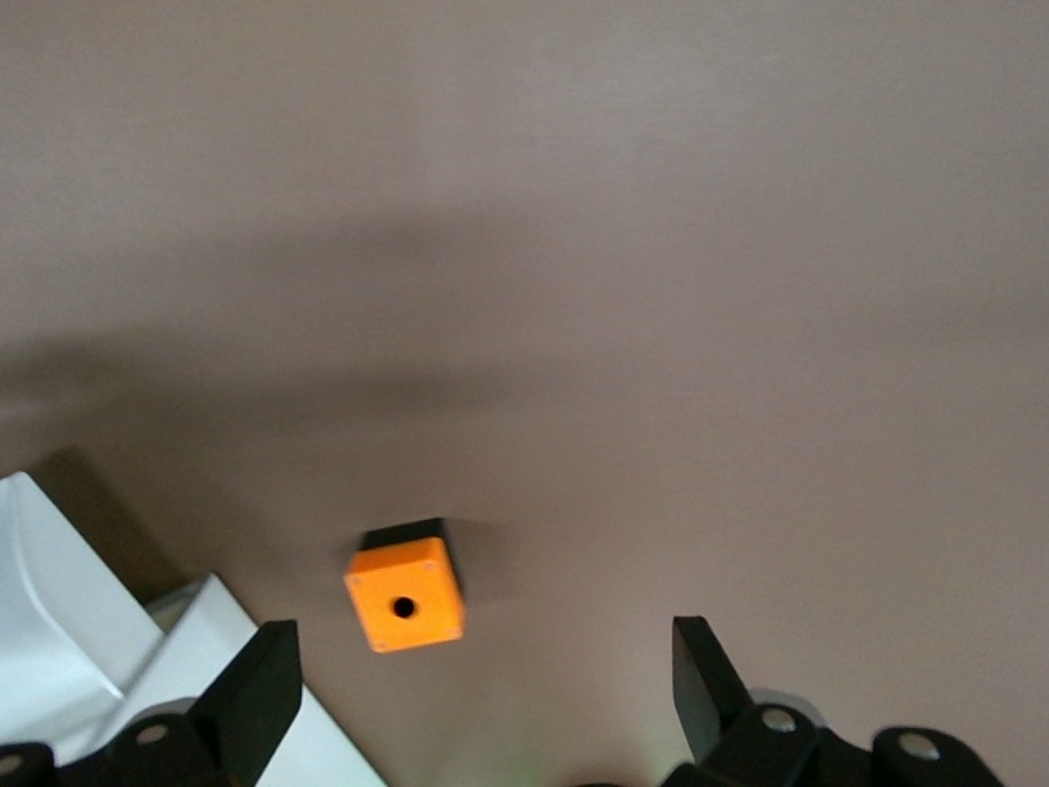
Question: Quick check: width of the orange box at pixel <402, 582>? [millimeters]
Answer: Looks like 82 mm.

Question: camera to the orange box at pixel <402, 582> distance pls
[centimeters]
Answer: It's 49.6 cm away.

